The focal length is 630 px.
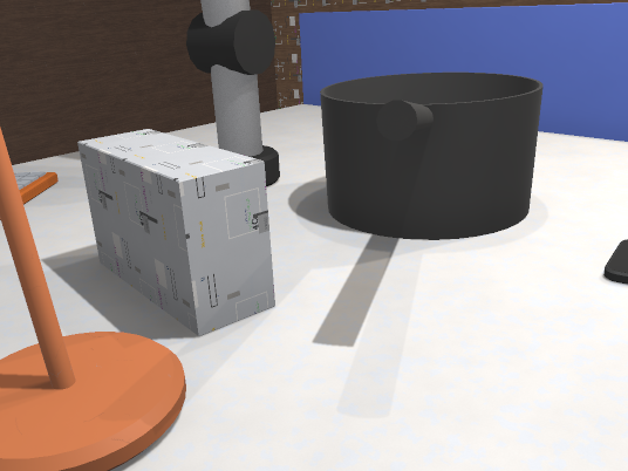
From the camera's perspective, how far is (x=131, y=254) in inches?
18.01

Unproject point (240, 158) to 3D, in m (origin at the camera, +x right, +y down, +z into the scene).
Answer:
(-0.048, -0.050, 0.406)

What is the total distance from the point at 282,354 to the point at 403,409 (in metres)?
0.086

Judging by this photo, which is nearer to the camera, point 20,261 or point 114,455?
point 114,455

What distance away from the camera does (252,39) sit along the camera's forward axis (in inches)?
25.83

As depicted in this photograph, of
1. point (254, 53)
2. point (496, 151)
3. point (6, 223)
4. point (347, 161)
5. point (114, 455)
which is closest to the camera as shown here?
point (114, 455)

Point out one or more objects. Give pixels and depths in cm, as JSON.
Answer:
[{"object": "pot", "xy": [436, 165], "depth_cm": 51.3}, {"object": "box", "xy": [182, 225], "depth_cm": 37.5}]

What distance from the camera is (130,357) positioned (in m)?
0.347

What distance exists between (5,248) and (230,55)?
290 millimetres

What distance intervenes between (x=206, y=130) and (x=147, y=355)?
0.734 metres

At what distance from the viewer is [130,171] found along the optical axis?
0.417 metres

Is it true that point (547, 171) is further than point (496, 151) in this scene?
Yes

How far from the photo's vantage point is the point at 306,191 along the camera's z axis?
2.256ft

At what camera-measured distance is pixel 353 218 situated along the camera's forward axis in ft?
1.864

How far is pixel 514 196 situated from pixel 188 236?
305mm

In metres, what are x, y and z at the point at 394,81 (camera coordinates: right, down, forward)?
(0.086, -0.165, 0.678)

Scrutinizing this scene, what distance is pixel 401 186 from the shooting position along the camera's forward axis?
0.527 metres

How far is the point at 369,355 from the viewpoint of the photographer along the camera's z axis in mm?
372
